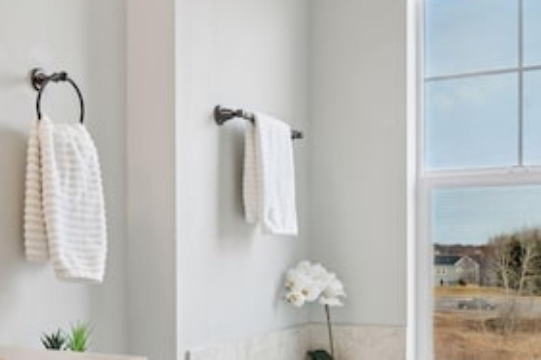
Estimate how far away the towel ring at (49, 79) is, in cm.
184.4
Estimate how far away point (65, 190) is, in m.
1.765
